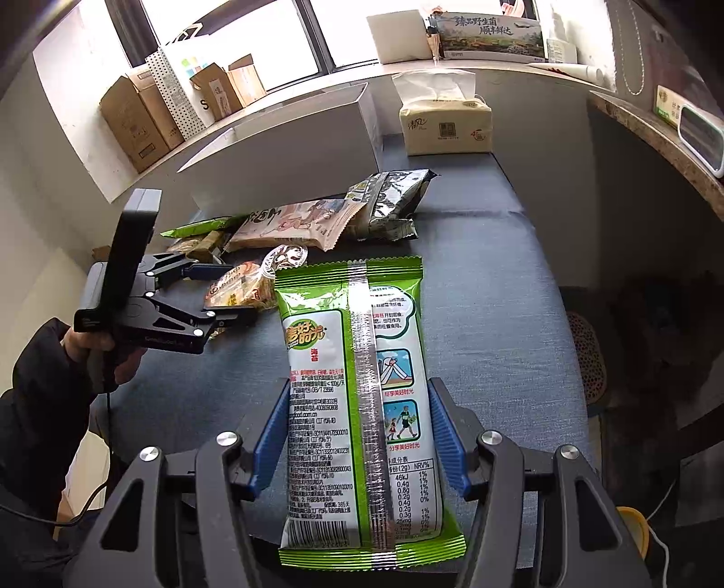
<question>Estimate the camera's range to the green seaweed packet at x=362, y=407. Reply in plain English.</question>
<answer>The green seaweed packet at x=362, y=407 sits about 0.101 m away.</answer>
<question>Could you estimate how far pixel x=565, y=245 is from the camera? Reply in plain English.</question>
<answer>That's 0.566 m.</answer>
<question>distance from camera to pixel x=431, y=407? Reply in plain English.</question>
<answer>Depth: 0.100 m.</answer>
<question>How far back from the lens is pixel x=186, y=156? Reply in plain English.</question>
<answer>Approximately 0.515 m.</answer>
